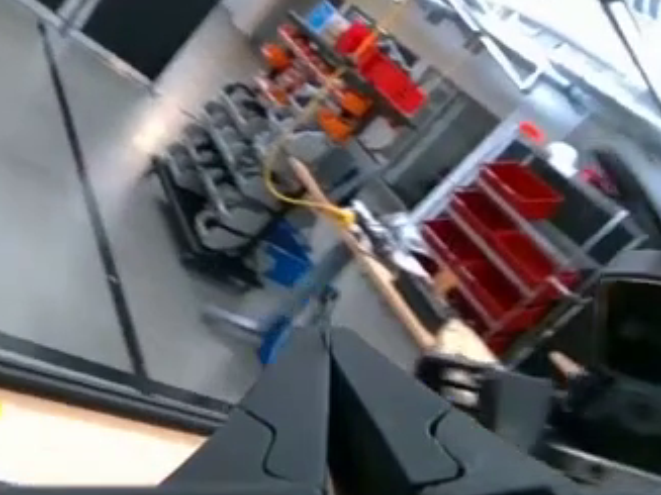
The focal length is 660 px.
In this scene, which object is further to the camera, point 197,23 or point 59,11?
point 197,23

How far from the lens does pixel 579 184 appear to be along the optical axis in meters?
5.048

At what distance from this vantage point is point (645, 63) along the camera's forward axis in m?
4.355

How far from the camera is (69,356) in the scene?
6.672 feet

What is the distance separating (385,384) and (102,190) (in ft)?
10.726

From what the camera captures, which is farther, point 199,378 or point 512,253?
point 512,253

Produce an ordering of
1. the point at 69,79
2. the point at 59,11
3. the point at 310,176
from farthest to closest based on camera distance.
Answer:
the point at 59,11 > the point at 69,79 > the point at 310,176

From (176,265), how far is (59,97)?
4.423 ft

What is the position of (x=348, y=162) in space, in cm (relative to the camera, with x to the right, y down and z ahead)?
(6.9, -36.3, 282.3)

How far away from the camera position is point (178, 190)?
3456 millimetres

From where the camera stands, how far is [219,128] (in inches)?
134.84

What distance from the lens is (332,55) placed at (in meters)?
3.071

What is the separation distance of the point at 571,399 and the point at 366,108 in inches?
111.67

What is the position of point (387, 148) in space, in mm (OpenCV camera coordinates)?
(267, -485, 3251)

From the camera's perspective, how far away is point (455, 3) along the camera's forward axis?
209.29 inches

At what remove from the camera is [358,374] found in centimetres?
8.6

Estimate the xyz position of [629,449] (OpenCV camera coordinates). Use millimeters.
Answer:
(112, 76, 258)

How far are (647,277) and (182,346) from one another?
2492 mm

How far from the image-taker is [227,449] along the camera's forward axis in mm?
65

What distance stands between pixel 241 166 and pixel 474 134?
2.972 meters

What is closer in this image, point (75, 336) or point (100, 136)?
point (75, 336)

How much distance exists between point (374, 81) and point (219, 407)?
5.127ft

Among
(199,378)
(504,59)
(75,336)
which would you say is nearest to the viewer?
(75,336)
